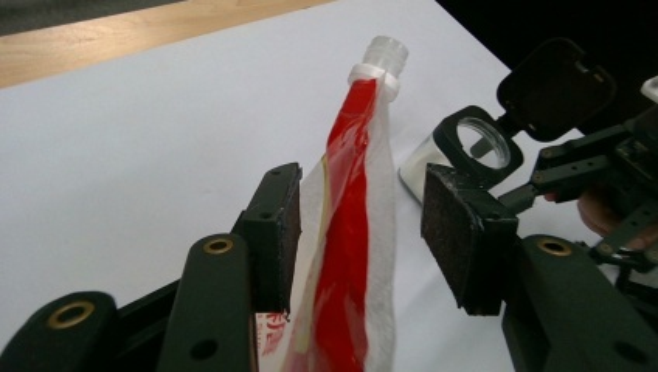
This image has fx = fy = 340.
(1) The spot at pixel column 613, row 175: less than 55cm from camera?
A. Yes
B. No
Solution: A
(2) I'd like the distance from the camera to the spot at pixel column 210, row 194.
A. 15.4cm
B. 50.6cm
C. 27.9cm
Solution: C
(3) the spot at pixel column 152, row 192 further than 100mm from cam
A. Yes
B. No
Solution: A
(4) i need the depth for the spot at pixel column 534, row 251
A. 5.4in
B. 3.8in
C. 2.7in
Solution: C
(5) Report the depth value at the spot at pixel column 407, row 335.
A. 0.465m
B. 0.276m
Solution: B
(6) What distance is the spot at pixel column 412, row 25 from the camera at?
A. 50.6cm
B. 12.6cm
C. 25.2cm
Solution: A
